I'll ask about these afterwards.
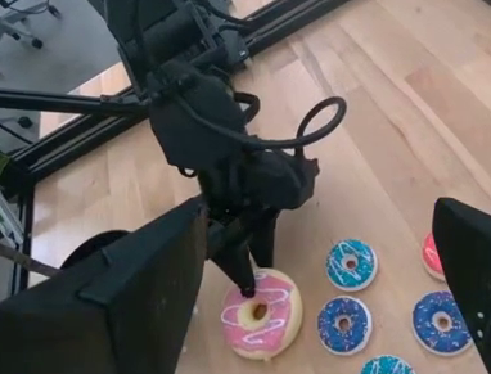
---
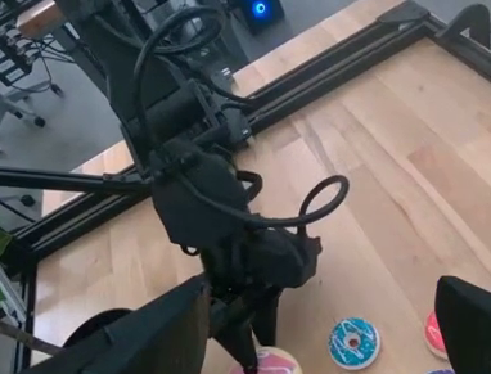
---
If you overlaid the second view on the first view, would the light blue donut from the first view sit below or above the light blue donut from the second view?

above

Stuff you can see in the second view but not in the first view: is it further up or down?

up

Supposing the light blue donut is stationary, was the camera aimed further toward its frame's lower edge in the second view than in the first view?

no

